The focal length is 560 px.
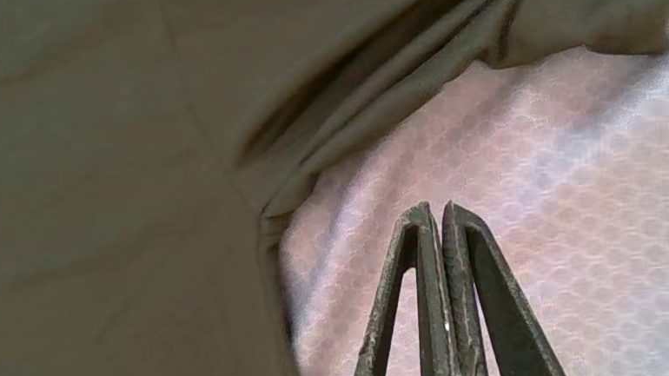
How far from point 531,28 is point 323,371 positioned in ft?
0.54

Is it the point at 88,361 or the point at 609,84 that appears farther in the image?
the point at 88,361

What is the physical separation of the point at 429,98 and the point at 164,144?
125 mm

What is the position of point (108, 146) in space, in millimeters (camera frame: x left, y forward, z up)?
(105, 276, 19)

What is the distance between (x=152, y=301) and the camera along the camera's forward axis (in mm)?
266

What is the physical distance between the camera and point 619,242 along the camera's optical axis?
20.0 centimetres

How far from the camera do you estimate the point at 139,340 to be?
0.27 m

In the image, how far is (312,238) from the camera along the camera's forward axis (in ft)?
0.81

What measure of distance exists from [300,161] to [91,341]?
139 millimetres

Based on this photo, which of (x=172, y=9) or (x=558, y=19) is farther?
(x=172, y=9)

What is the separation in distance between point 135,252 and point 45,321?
0.07 m

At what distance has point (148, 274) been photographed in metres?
0.27

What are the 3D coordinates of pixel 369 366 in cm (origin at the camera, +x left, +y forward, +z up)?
(-0.5, 8.3, -2.7)

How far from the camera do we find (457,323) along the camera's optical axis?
0.298 ft

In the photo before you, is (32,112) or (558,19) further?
(32,112)

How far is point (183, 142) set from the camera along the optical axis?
26.1 centimetres

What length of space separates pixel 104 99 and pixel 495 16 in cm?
18.2

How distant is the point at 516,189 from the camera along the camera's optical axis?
0.21m

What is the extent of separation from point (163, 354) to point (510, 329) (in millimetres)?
210

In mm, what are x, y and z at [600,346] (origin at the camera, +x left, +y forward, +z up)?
(-103, 203, -61)

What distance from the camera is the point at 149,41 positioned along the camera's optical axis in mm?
266
